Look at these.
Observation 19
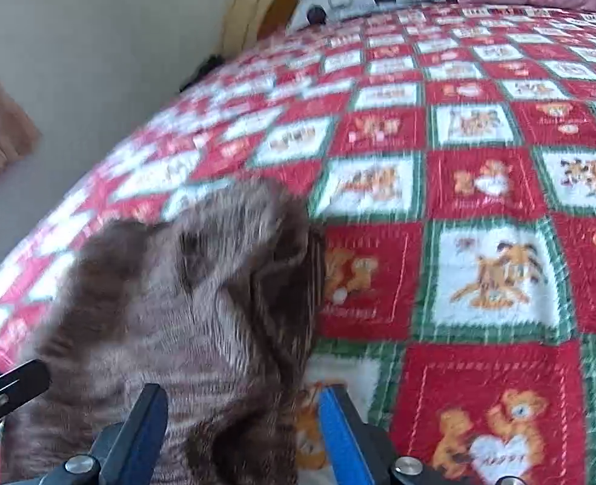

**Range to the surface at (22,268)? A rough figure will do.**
~45 cm

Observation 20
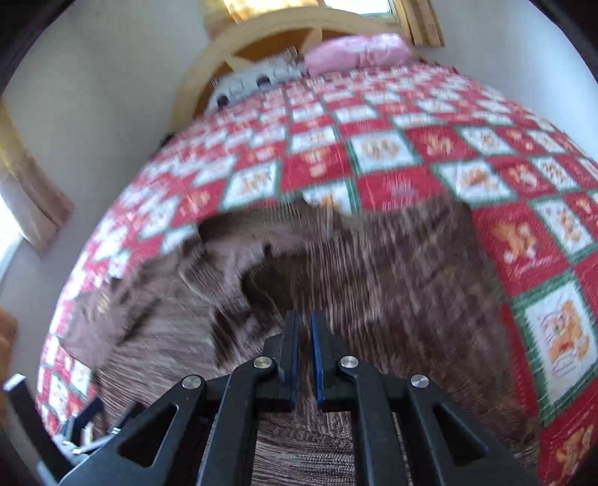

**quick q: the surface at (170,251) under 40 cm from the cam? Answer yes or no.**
yes

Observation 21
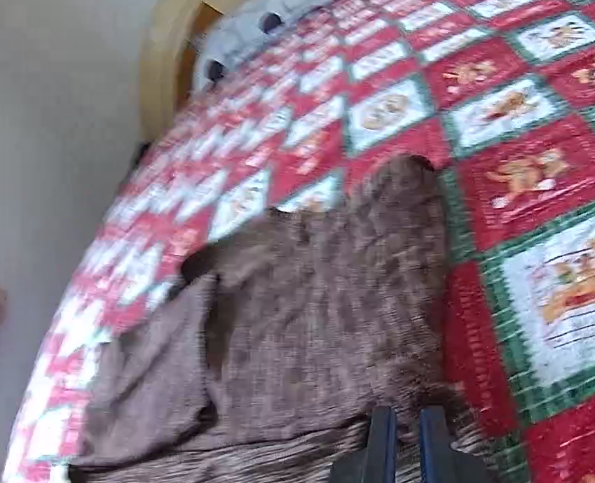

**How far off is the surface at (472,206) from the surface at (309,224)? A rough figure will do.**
~13 cm

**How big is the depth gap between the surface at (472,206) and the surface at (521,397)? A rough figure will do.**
~10 cm

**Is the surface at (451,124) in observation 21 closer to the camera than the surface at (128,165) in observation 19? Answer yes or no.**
yes

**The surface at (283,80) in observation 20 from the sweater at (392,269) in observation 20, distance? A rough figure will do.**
~126 cm

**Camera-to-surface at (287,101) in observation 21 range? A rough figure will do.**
~67 cm

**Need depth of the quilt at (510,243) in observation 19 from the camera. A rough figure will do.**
~20 cm

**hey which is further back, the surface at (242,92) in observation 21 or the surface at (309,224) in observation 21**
the surface at (242,92) in observation 21

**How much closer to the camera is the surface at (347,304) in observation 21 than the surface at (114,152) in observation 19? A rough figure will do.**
54 cm

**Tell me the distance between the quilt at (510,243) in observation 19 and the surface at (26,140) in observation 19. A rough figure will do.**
~159 cm

